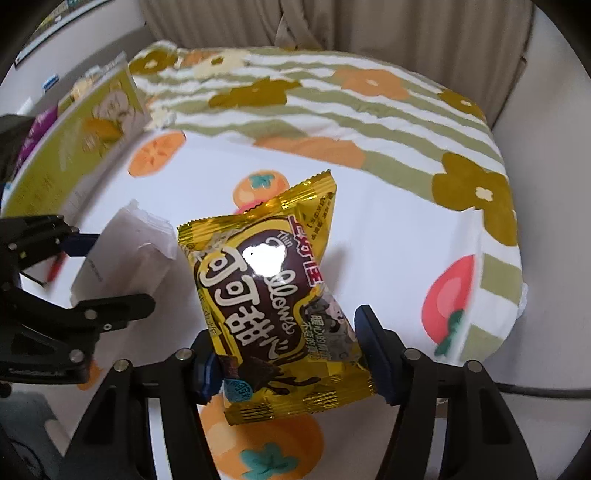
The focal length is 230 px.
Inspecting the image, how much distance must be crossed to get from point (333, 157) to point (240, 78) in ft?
1.814

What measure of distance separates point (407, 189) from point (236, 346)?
407mm

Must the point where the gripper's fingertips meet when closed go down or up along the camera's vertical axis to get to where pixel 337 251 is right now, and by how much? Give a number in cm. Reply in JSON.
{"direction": "up", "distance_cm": 3.7}

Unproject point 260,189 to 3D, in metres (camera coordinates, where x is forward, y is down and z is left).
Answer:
(0.180, -0.051, 0.029)

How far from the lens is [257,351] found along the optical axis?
0.276ft

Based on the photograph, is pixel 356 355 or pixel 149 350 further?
pixel 149 350

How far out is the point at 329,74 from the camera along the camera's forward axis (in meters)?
0.580

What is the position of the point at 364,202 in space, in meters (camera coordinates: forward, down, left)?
(0.169, -0.039, -0.053)

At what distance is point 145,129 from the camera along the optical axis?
240 mm

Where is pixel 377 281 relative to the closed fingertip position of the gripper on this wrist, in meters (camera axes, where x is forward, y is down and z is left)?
(0.015, -0.016, -0.053)

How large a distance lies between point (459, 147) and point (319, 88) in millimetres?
430

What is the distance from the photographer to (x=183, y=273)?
145 millimetres

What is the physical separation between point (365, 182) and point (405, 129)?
42.9cm

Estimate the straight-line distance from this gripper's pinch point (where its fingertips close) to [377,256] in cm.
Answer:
6.8

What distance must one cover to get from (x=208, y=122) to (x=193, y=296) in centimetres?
53.3

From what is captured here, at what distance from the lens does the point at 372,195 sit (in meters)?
0.172

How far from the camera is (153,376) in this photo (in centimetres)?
6.2

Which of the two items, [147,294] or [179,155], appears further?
[179,155]

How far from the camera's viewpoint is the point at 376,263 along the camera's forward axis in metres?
0.149

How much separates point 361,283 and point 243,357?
0.298 feet

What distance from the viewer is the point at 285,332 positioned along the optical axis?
8.6 cm

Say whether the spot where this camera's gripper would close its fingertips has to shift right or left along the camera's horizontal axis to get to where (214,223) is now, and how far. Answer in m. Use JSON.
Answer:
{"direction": "left", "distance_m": 0.040}

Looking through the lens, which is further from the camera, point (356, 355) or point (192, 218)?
point (192, 218)

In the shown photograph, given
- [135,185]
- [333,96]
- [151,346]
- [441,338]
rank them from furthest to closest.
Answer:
[333,96]
[135,185]
[151,346]
[441,338]

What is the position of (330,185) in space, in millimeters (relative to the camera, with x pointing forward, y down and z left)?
(115, -34, -18)

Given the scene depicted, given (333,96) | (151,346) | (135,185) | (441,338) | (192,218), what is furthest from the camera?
(333,96)

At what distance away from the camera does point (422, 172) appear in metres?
0.394
